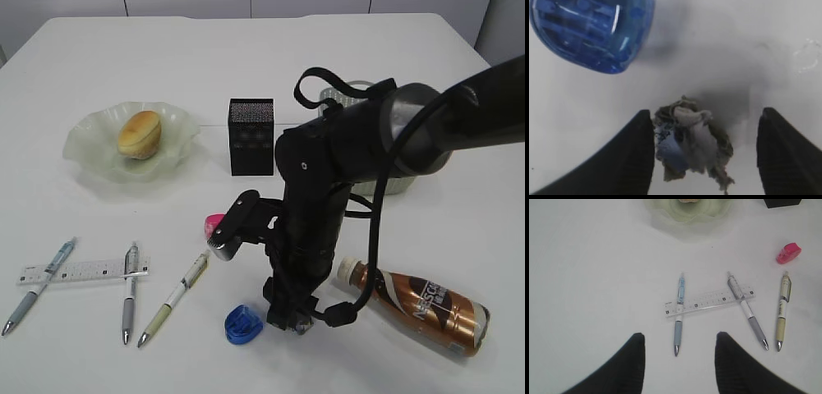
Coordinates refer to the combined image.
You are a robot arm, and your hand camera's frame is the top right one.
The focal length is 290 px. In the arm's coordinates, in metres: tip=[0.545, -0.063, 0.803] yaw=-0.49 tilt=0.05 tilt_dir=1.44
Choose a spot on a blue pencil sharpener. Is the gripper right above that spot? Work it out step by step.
Blue pencil sharpener: pixel (590, 19)
Going straight down, the gripper lands at: (703, 117)
Gap right in the image ≈ -0.043 m
Gap up in the image ≈ 0.040 m
Image right, in the arm's axes = (cos(yaw), sin(yaw)) = (cos(-0.49), sin(-0.49)) = (0.882, -0.471)
Image up, in the arm's axes = (-sin(yaw), cos(yaw)) = (0.471, 0.882)
Move = gap right * image right + gap up * image up = -0.043 * (0.882, -0.471) + 0.040 * (0.471, 0.882) = (-0.019, 0.056) m
Target = tip + move = (0.545, -0.063) + (-0.019, 0.056) = (0.526, -0.007) m
Length of the move = sqrt((-0.019)^2 + 0.056^2) = 0.059 m
Lined up (within 0.02 m)? 0.059 >= 0.02, so no
